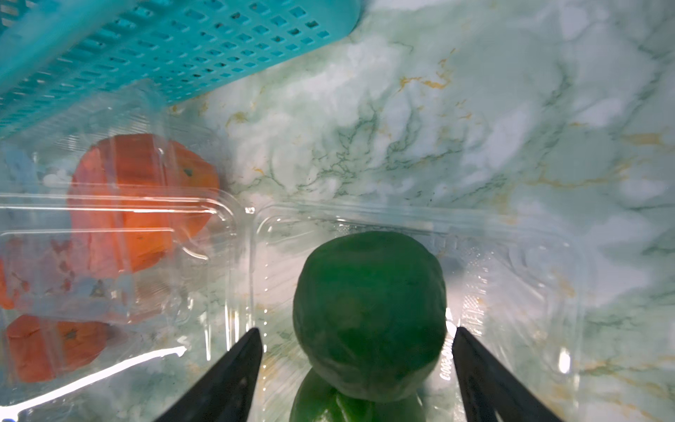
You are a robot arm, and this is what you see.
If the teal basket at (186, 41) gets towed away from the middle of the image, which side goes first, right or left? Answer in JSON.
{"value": "left"}
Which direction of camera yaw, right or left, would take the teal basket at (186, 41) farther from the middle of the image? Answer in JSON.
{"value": "right"}
